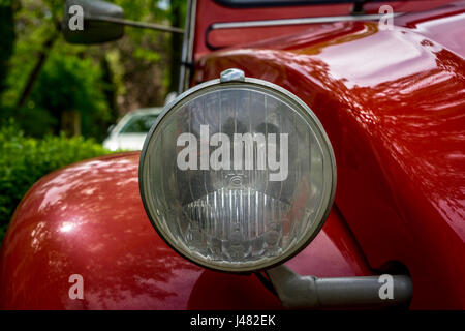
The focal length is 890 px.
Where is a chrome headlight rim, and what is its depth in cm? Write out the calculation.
Position in the image: (291, 104)
Opposite edges: (229, 82), (262, 270)
Apparent size = sqrt((262 - 229)^2 + (270 - 82)^2) = 191 px
True size ≈ 18.6 cm
Distance from the camera = focal length * true size / apparent size = 890 * 18.6 / 191 = 86.7 cm
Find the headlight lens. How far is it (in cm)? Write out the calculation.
Position in the image: (237, 174)
Opposite edges: (142, 159), (332, 190)
Apparent size = sqrt((332 - 142)^2 + (190 - 159)^2) = 193 px
True size ≈ 18.7 cm
Distance from the camera = focal length * true size / apparent size = 890 * 18.7 / 193 = 86.2 cm
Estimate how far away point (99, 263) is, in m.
0.921
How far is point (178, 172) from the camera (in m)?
0.871
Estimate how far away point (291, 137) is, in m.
0.866
